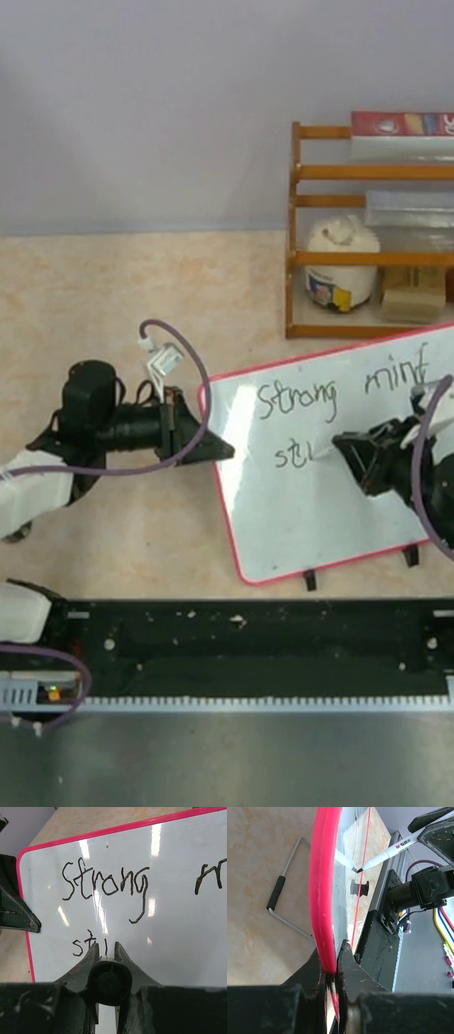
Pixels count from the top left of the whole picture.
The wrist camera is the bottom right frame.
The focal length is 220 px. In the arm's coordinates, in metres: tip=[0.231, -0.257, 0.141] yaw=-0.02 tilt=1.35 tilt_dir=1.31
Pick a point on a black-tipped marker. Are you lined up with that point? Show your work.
Black-tipped marker: pixel (394, 845)
Spot straight below the gripper: (247, 969)
Error right in the picture ≈ 0.062 m
Error up in the picture ≈ 0.111 m
Picture right, in the arm's axes = (cos(yaw), sin(yaw)) = (cos(-0.02), sin(-0.02)) = (1.000, -0.020)
Picture up, in the arm's axes = (-sin(yaw), cos(yaw)) = (0.020, 1.000)
Move = error right * picture right + error up * picture up = 0.062 * (1.000, -0.020) + 0.111 * (0.020, 1.000) = (0.064, 0.110) m
New position = tip + move = (0.231, -0.257) + (0.064, 0.110) = (0.295, -0.147) m
Distance to move = sqrt(0.064^2 + 0.110^2) = 0.127 m
Lined up (within 0.02 m)? 0.127 >= 0.02, so no
